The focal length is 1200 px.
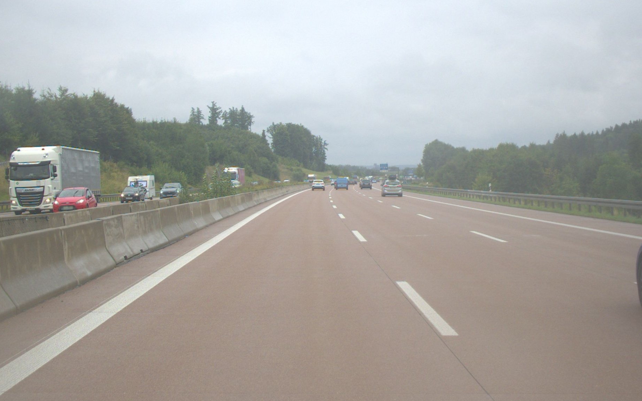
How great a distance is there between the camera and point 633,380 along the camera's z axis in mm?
9132

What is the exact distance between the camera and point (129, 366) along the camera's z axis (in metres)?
9.62

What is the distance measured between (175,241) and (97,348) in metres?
16.6

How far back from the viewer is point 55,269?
50.2ft

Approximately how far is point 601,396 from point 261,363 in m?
2.76

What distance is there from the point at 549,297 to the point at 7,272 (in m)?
6.77

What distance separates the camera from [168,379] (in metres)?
9.06

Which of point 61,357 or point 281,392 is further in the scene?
point 61,357

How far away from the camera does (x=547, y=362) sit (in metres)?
10.1

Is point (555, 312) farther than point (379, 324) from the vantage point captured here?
Yes

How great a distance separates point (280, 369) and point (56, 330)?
3.18m

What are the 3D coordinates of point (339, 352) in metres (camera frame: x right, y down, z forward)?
(0.16, 1.31, 10.39)

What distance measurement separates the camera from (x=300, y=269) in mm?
19637

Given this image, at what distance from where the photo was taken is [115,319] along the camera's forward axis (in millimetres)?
12819

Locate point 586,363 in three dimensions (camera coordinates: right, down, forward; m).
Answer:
(2.19, 1.34, 9.93)

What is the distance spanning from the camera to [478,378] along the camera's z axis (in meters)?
9.09

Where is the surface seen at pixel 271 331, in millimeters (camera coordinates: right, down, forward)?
(-486, 1275, 11716)

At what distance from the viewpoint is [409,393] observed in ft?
27.9

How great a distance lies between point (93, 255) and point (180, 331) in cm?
650

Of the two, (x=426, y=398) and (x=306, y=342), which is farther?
(x=306, y=342)

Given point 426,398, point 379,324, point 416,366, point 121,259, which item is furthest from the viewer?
point 121,259

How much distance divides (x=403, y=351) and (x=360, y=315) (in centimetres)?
268

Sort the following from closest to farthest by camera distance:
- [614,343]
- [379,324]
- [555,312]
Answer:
[614,343] < [379,324] < [555,312]
